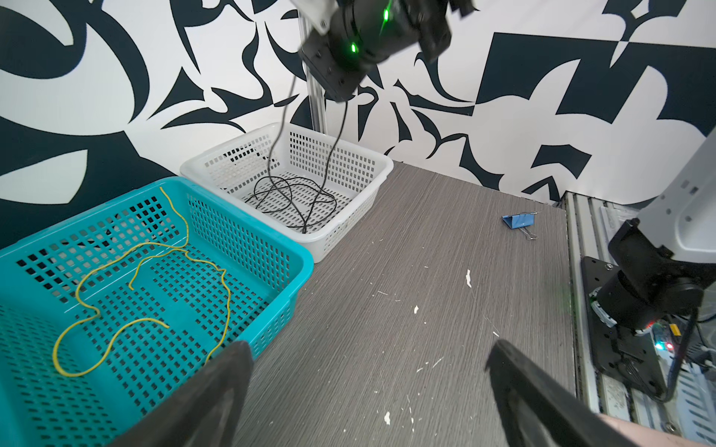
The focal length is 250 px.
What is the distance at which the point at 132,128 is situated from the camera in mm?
438

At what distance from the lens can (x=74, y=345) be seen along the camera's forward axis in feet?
1.062

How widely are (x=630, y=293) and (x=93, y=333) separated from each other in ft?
2.363

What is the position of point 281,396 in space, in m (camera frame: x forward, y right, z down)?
(0.299, -0.100, 0.204)

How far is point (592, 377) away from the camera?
0.319 meters

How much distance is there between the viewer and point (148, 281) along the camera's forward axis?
40.3 cm

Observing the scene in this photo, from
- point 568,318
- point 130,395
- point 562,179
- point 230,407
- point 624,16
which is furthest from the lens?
point 562,179

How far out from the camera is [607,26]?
0.432 m

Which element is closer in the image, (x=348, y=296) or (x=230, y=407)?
(x=230, y=407)

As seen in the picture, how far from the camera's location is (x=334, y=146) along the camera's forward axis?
571mm

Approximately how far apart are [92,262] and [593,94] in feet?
2.988

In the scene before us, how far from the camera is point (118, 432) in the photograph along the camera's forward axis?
256 millimetres

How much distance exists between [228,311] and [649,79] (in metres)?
0.797

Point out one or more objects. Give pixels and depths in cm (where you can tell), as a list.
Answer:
- white basket [341, 228]
- teal basket [305, 262]: 31.9 cm
- yellow cable [181, 249]

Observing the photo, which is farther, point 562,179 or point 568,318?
point 562,179

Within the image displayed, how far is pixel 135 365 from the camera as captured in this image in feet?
1.035

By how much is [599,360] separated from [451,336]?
185mm

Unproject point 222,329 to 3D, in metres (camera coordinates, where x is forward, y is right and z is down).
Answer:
(0.351, -0.200, 0.151)
